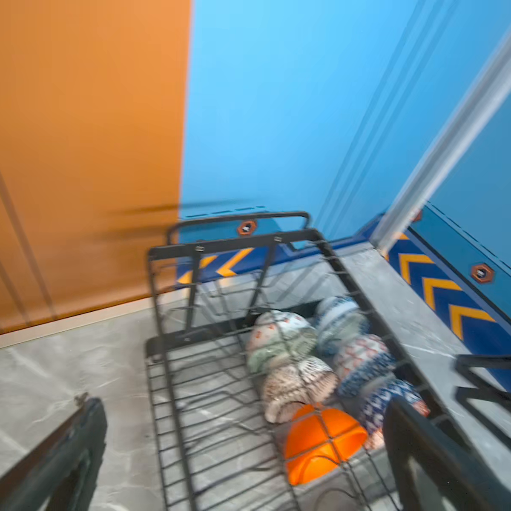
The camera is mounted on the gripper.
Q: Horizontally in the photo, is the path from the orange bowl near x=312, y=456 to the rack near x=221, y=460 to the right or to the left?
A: left
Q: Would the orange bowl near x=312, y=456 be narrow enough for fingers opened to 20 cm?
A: yep
